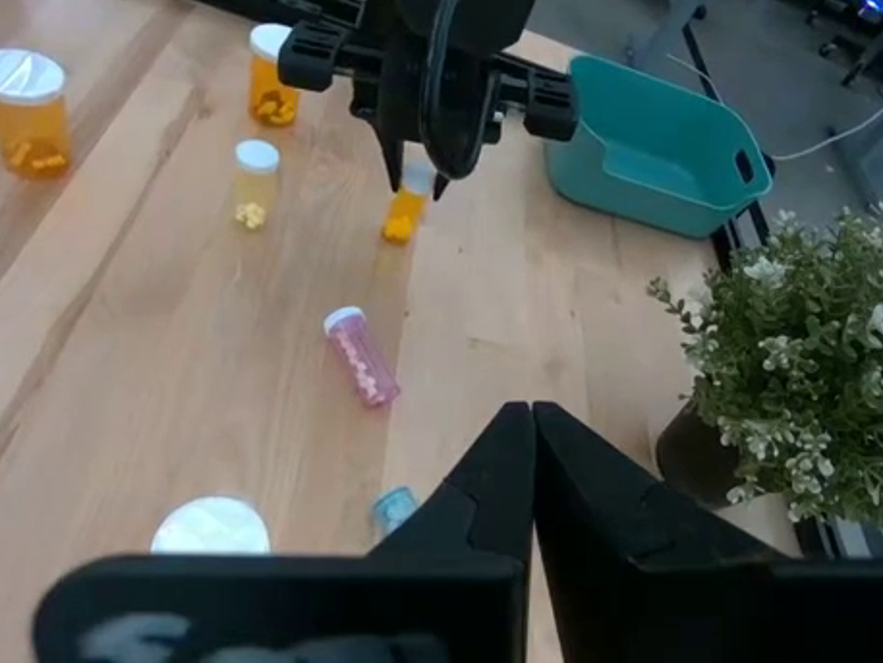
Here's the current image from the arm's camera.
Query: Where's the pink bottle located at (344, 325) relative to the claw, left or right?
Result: Left.
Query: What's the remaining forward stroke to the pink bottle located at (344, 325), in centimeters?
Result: 26.9 centimeters.
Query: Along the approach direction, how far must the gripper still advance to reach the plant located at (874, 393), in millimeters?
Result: 153 millimeters.
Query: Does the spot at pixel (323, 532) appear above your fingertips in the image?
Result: No.
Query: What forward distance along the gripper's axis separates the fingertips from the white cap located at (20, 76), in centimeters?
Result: 29.4 centimeters.
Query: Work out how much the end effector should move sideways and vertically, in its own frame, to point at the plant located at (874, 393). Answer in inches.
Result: Right: 6.8 inches, down: 2.9 inches.
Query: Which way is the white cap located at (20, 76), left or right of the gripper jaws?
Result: Left.
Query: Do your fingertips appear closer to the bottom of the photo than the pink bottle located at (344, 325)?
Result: Yes.
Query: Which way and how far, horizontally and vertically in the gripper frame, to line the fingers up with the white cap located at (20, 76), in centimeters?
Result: Left: 27.3 centimeters, up: 6.1 centimeters.
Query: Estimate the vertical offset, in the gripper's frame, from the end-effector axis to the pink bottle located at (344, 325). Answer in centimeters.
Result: Down: 8.5 centimeters.
